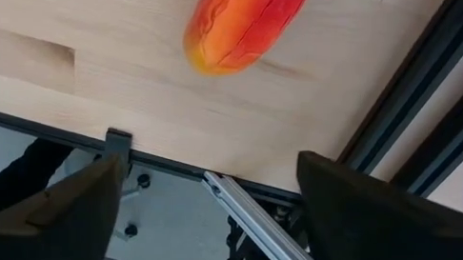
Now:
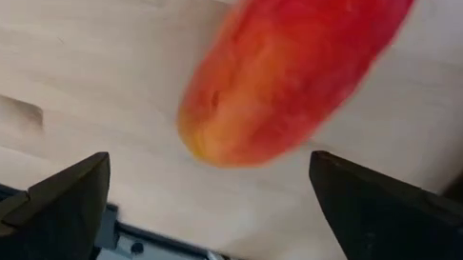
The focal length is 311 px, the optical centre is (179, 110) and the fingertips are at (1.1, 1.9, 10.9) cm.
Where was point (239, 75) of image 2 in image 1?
out of view
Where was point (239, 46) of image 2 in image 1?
out of view
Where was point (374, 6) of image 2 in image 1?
out of view
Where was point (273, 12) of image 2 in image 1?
out of view
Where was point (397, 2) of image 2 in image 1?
out of view
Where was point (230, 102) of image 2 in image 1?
[222, 17]
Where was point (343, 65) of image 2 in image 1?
out of view
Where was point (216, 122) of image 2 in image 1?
[214, 33]
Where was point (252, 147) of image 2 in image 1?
[239, 50]
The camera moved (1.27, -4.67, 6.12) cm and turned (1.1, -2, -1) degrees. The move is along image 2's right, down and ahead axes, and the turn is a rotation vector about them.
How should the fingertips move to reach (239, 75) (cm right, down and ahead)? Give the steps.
In image 1: out of view, so can't triangulate
Depth ≈ 11.2 cm
Right of the camera = (x - centre x) × depth / focal length = (239 - 179) × 11.2 / 311 = 2.2 cm
Down from the camera = (y - centre y) × depth / focal length = (75 - 110) × 11.2 / 311 = -1.3 cm
Offset = (right, down, depth) - fingertips = (2.2, -1.3, 11.2) - (1.1, 1.9, 10.9) = (1.1, -3.2, 0.3) cm
Is that point where the fingertips would close? no
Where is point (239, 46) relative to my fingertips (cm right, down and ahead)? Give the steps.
In image 1: out of view, so can't triangulate
Depth ≈ 10.9 cm
Right of the camera = (x - centre x) × depth / focal length = (239 - 179) × 10.9 / 311 = 2.1 cm
Down from the camera = (y - centre y) × depth / focal length = (46 - 110) × 10.9 / 311 = -2.2 cm
Offset = (right, down, depth) - fingertips = (2.1, -2.2, 10.9) - (1.1, 1.9, 10.9) = (1.0, -4.1, 0.0) cm
Is that point where the fingertips would close? no
